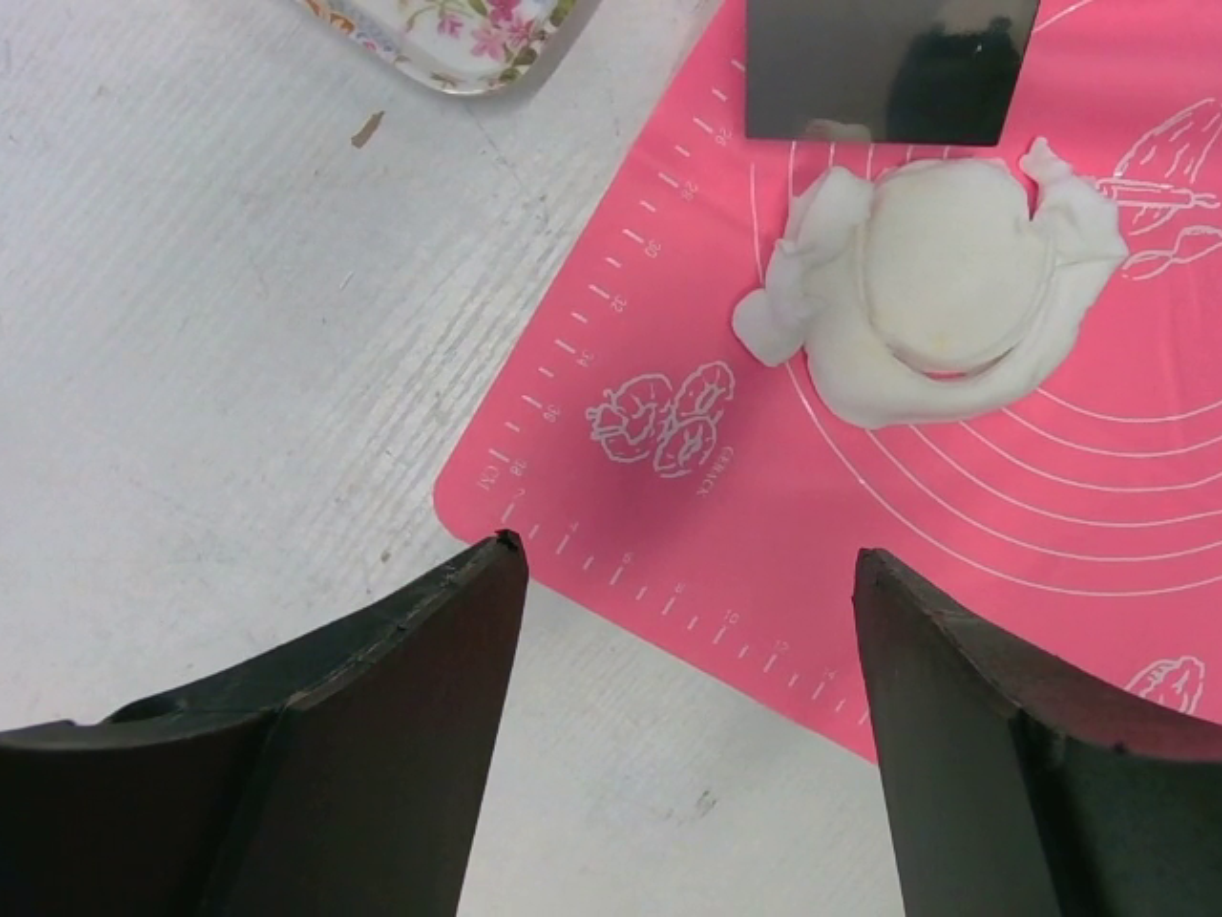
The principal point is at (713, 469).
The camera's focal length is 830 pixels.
<question>Determine the 3D coordinates of the round flat dumpling wrapper in the camera frame, defined as x right, y up, z forward, and express them in m.</question>
<answer>0.069, 0.063, 0.247</answer>
